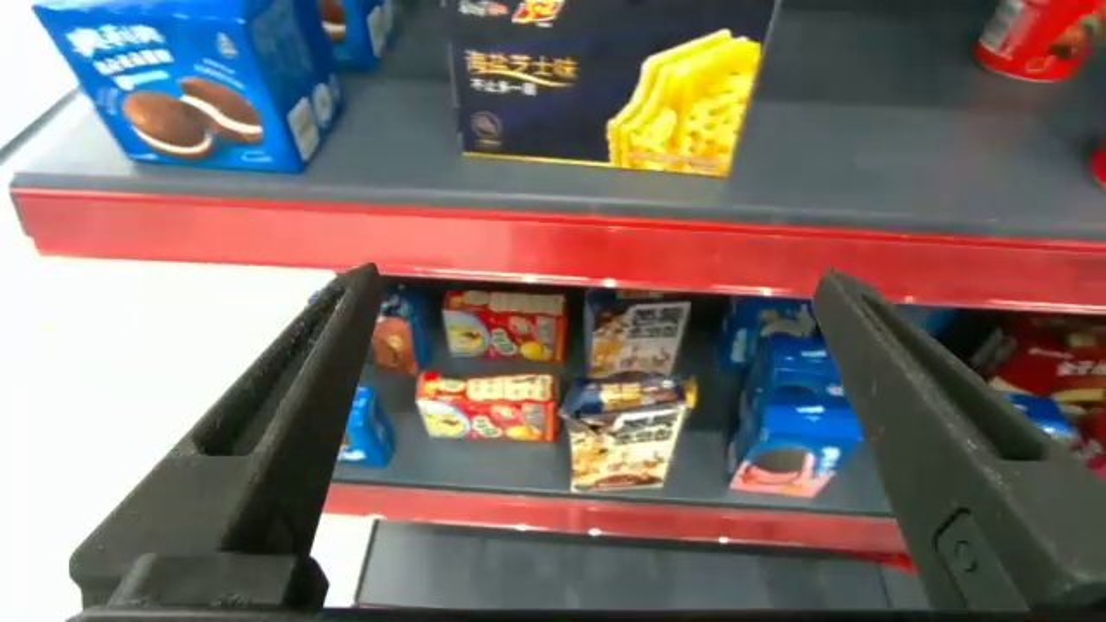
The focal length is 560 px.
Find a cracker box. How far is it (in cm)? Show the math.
Position in the image: (605, 83)
Endpoints: (455, 88), (752, 88)
Span in pixels = 752 - 455 = 297 px
Real span ~ 12.0 cm
Depth = focal length * real span / span in pixels = 560 * 12.0 / 297 = 22.6 cm
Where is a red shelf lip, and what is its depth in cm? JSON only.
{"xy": [757, 247], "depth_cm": 24.9}
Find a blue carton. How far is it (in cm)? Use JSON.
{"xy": [367, 450], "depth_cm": 58.6}
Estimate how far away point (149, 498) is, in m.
0.069
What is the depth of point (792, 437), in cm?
54.9
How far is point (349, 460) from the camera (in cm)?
61.3
